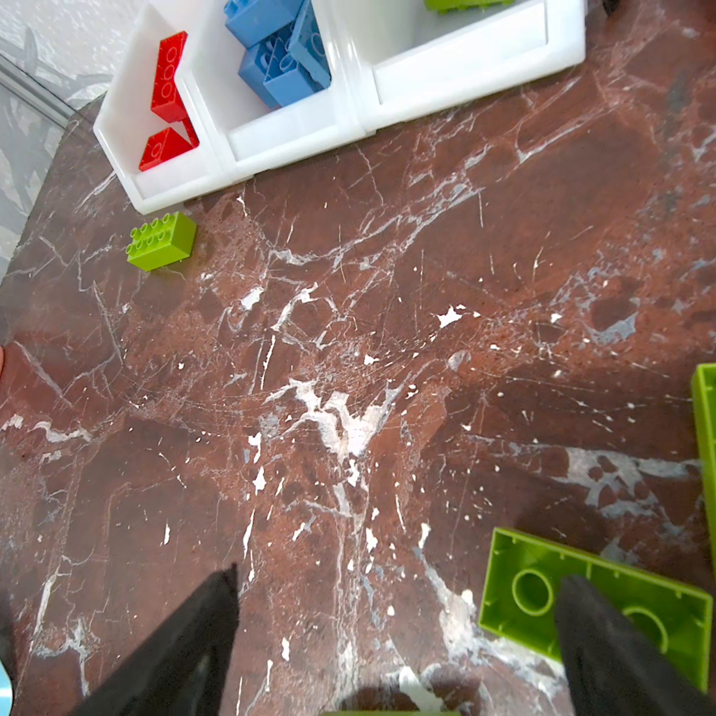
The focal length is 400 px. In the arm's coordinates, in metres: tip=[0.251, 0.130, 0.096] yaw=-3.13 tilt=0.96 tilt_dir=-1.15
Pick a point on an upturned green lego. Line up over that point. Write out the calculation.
Upturned green lego: at (526, 589)
Going straight down, the gripper lands at: (491, 567)
Error right in the picture ≈ 0.017 m
Error up in the picture ≈ -0.005 m
Picture right, in the arm's axes = (cos(yaw), sin(yaw)) = (cos(-3.13), sin(-3.13)) = (-1.000, -0.012)
Picture up, in the arm's axes = (-sin(yaw), cos(yaw)) = (0.012, -1.000)
Move = error right * picture right + error up * picture up = 0.017 * (-1.000, -0.012) + (-0.005) * (0.012, -1.000) = (-0.017, 0.005) m
Goal = tip + move = (0.251, 0.130) + (-0.017, 0.005) = (0.234, 0.135) m
Distance to move = sqrt((-0.017)^2 + 0.005^2) = 0.018 m
Lined up already (within 0.02 m)? 0.018 < 0.02, so yes
